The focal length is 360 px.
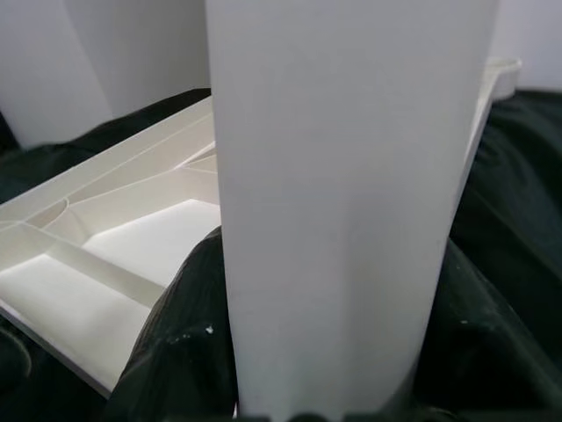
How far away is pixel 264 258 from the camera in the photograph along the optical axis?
0.055m

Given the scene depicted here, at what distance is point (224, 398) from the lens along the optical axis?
2.43 inches

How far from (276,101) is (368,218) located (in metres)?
0.022

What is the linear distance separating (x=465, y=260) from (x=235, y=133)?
4.7 cm

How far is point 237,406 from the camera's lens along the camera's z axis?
6.6 cm

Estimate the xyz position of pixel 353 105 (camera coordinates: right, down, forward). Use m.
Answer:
(0.010, -0.014, 0.050)

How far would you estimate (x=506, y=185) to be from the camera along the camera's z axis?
0.311 meters

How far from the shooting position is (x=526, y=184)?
309mm

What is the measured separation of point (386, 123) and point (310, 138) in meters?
0.011

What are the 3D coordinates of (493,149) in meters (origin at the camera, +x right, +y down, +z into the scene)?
(0.218, -0.059, 0.367)

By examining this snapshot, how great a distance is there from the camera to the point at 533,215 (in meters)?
0.268

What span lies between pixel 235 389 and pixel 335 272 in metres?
0.030

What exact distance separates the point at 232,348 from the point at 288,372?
0.010m

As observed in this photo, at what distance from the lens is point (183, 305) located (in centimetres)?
6.1

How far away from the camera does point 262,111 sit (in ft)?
0.168

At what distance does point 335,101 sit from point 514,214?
28.0 cm

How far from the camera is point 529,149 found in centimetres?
36.2

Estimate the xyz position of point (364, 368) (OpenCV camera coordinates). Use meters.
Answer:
(0.013, 0.027, 0.058)
